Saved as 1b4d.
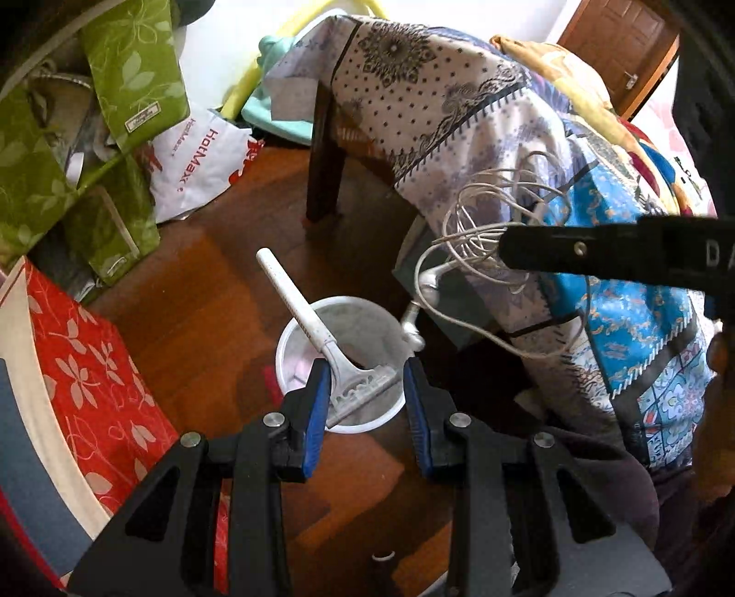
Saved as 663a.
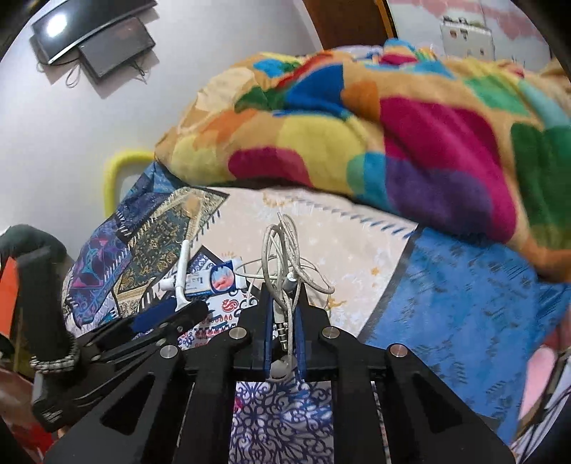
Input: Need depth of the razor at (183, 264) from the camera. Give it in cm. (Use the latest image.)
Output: Depth: 22.2 cm.
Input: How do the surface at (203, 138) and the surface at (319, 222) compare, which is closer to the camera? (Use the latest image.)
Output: The surface at (319, 222) is nearer the lens.
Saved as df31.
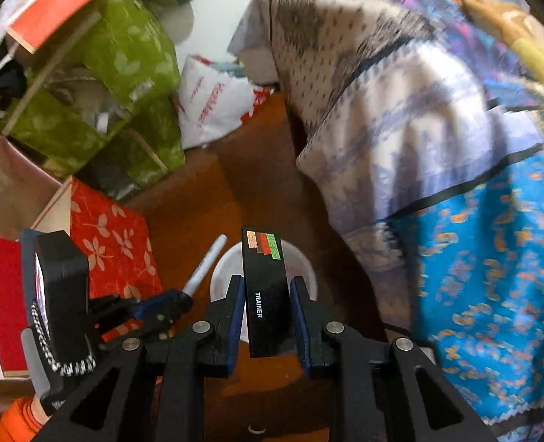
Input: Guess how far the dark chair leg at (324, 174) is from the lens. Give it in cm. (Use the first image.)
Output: It's about 52.4 cm away.
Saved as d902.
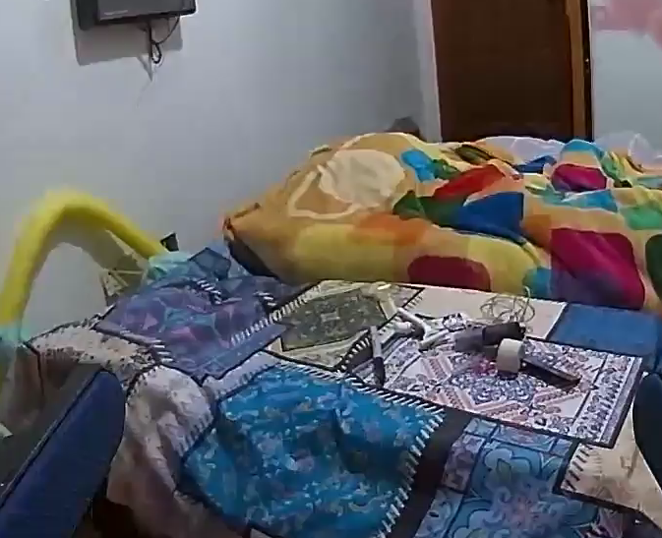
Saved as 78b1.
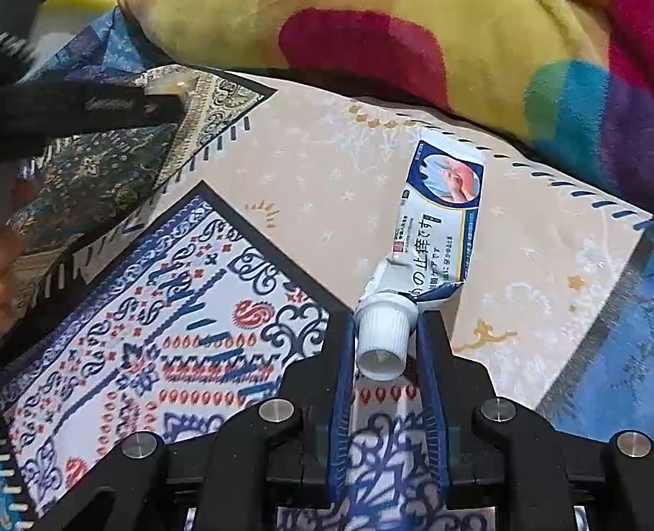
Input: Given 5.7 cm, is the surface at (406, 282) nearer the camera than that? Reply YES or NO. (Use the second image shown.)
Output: NO
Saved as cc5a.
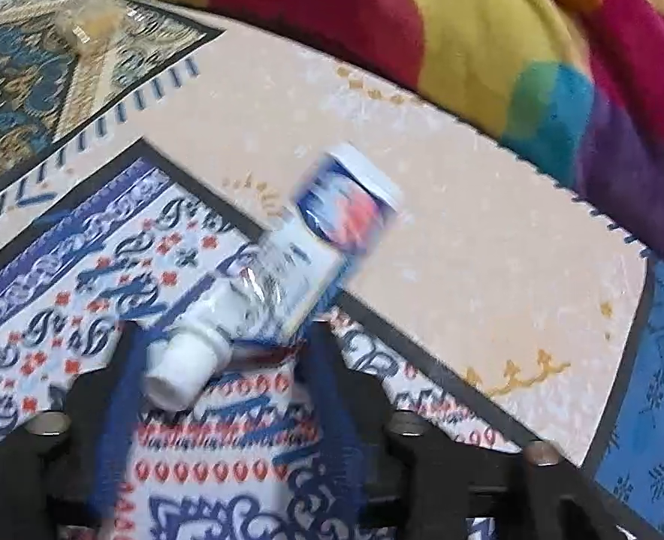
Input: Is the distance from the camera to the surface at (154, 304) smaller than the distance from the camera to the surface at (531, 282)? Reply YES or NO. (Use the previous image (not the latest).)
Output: NO
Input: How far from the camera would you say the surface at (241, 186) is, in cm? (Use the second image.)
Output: It's roughly 34.0 cm from the lens.
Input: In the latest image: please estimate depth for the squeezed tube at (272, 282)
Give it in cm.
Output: 13.8 cm or so.
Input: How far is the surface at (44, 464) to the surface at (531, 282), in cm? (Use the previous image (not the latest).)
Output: Close to 22.6 cm.
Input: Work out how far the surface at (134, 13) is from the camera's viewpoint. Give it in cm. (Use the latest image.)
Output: 22.1 cm, roughly.
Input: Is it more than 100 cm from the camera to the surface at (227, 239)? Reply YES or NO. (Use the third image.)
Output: NO
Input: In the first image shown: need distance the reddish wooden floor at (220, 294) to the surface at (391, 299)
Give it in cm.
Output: Roughly 38.3 cm in a straight line.
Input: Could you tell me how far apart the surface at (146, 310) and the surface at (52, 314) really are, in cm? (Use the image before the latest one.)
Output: Best guess: 7.1 cm.
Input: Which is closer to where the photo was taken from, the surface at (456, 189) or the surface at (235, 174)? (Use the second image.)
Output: That would be the surface at (456, 189).
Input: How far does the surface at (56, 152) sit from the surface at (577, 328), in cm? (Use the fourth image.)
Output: Straight line: 134.2 cm.
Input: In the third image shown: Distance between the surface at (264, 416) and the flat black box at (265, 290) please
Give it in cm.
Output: It comes to 59.2 cm.
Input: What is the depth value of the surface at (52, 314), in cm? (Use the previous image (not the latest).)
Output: The surface at (52, 314) sits about 21.1 cm away.
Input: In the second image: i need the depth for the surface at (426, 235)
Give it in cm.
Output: Roughly 15.2 cm from the viewpoint.
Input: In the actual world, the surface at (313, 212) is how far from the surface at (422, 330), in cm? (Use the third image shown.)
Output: Straight line: 47.8 cm.
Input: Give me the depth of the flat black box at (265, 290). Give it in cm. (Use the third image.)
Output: That's 11.6 cm.
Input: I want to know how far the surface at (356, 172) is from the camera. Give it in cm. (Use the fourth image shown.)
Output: Close to 124.9 cm.
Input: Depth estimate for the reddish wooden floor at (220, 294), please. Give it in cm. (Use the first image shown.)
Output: Estimated at 55.2 cm.
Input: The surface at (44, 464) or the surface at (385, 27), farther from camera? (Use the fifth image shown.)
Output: the surface at (385, 27)
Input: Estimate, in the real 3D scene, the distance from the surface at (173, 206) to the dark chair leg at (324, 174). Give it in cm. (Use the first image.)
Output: They're about 39.8 cm apart.
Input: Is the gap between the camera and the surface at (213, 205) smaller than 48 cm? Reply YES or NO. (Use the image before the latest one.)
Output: YES
